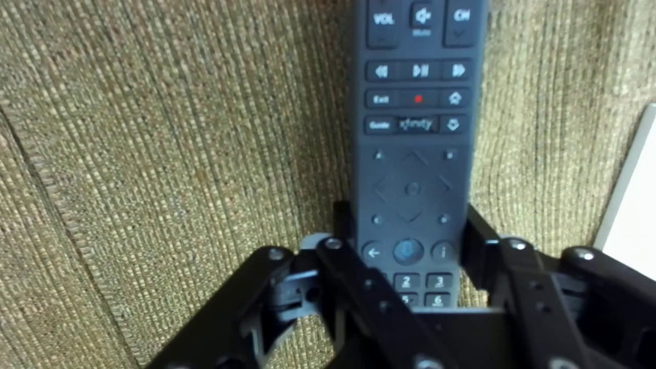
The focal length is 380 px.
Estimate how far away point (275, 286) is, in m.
0.106
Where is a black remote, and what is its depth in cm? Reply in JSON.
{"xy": [415, 169], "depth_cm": 14.0}
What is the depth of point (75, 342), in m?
0.177
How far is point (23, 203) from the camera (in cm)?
15.3
